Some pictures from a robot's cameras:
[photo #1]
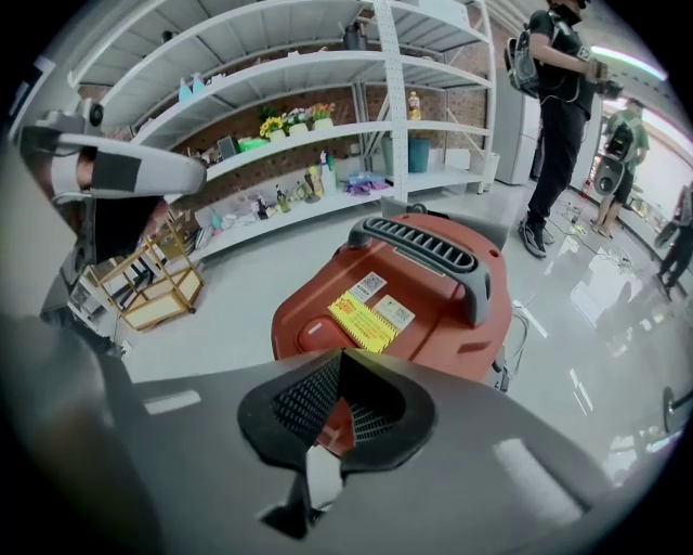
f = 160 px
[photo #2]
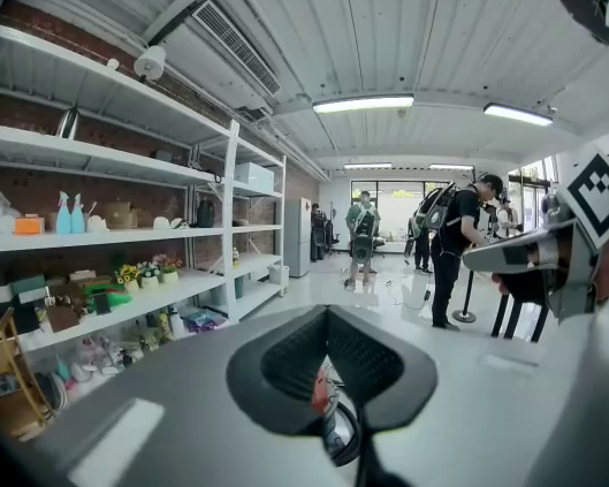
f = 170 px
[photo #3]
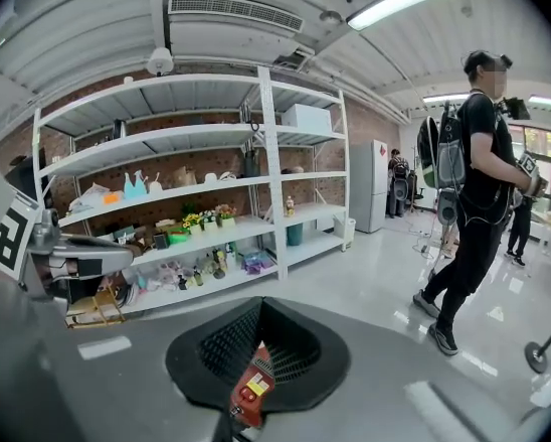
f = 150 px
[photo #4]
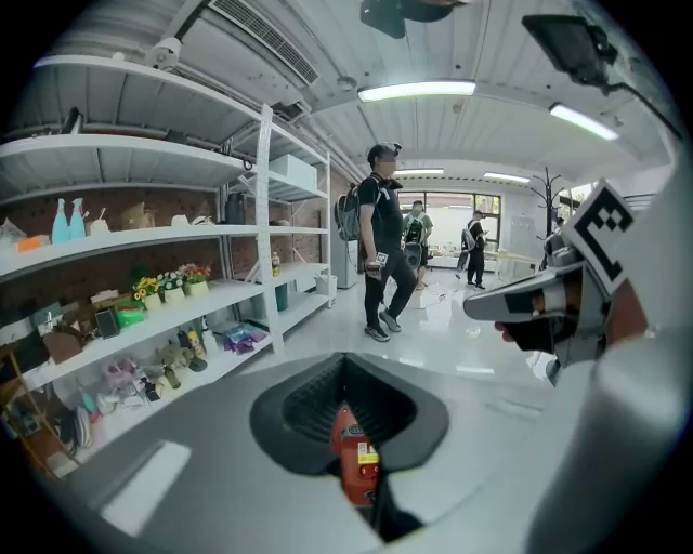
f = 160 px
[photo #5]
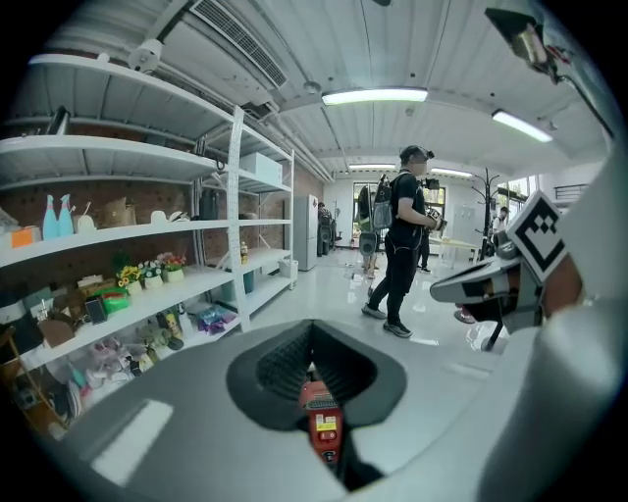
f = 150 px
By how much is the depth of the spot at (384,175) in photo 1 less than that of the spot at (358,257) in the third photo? 48.3 centimetres
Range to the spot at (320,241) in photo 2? about 447.4 centimetres
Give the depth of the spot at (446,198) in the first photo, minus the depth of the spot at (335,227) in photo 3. -84.0 centimetres
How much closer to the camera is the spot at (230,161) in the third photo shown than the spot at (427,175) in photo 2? 280.7 centimetres
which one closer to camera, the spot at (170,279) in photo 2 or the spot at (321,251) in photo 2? the spot at (170,279) in photo 2
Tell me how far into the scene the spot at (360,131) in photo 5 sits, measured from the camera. about 244.9 centimetres
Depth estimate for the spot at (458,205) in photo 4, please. about 431.1 centimetres
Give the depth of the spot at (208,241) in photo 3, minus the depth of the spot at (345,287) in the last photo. -117.7 centimetres
